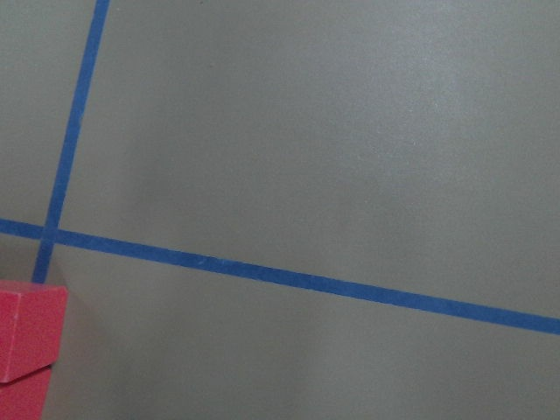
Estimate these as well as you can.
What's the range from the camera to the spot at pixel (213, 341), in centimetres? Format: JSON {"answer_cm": 26.8}
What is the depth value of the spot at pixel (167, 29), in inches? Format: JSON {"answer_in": 11.7}
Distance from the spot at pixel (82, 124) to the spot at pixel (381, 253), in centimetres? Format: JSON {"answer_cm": 23.0}
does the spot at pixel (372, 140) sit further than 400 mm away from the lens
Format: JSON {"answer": false}
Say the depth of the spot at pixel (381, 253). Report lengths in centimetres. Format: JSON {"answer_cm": 27.0}
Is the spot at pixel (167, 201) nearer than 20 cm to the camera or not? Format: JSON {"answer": false}
